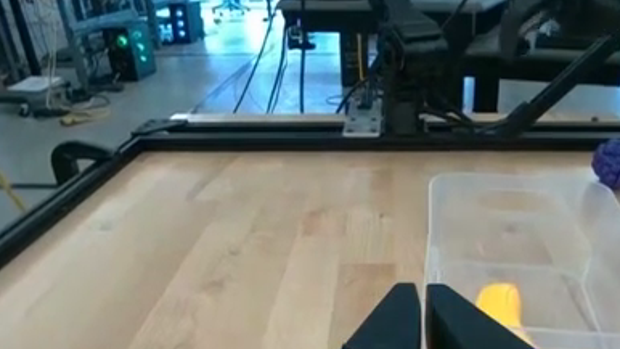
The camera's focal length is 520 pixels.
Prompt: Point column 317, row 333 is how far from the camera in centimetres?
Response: Point column 317, row 333 sits about 36.5 centimeters away.

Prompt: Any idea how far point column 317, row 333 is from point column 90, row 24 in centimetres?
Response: It comes to 451.7 centimeters.

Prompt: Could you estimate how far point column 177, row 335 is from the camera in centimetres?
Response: Roughly 37.7 centimeters.

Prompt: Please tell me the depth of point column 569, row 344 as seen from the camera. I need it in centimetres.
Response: Its depth is about 23.3 centimeters.

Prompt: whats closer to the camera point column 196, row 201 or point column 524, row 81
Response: I'd say point column 196, row 201.

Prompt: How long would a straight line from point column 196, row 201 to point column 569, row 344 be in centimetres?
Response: The distance is about 43.6 centimeters.

